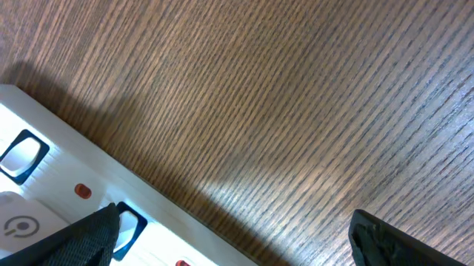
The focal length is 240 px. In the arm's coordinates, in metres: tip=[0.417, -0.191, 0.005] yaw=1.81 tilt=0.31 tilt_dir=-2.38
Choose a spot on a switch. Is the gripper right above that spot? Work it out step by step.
Switch: pixel (129, 220)
Going straight down, the gripper lands at: (240, 201)
Error right in the picture ~ -0.044 m
Error up in the picture ~ -0.004 m
Picture right, in the arm's axes = (cos(yaw), sin(yaw)) = (cos(1.81), sin(1.81)) = (-0.237, 0.972)
Picture up, in the arm's axes = (-sin(yaw), cos(yaw)) = (-0.972, -0.237)
Move = error right * picture right + error up * picture up = -0.044 * (-0.237, 0.972) + (-0.004) * (-0.972, -0.237) = (0.014, -0.042) m
Goal = tip + move = (0.417, -0.191) + (0.014, -0.042) = (0.431, -0.233) m
Distance to move = sqrt(0.014**2 + (-0.042)**2) = 0.044 m
Lined up (within 0.02 m)? 0.044 >= 0.02, so no
